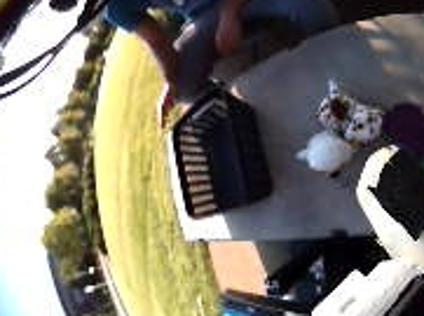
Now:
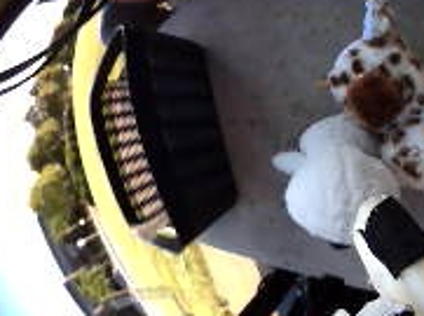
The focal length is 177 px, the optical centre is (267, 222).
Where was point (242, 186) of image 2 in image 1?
[276, 182]
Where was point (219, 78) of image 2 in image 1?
[262, 125]
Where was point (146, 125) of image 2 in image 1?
[235, 138]
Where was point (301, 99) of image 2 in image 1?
[305, 131]
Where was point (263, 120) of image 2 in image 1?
[287, 144]
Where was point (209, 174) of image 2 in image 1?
[259, 171]
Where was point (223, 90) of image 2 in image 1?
[265, 131]
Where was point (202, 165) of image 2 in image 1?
[257, 165]
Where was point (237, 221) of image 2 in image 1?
[271, 208]
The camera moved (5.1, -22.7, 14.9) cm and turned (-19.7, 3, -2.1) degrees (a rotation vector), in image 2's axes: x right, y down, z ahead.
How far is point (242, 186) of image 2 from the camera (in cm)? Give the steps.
Same point in image 1: (276, 182)
Lens distortion: small
Without the rotation = (276, 182) rotated by (19.7, -3, 2.1) degrees = (270, 110)
Parallax in y = 110 - 186 = -76 px
Pixels from centre = 110 - 222 = -112 px
Depth = (focal length * move down - pixels from centre * move ahead) / parallax = (177 * (-22.7) - (-112) * 14.9) / (-76) = (-4017.9 - (-1668.8)) / (-76) = -2349.1 / (-76) = 30.9 cm
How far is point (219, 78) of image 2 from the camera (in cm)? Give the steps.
Same point in image 1: (262, 125)
Lens distortion: too large to triangulate
Depth: about 22.4 cm
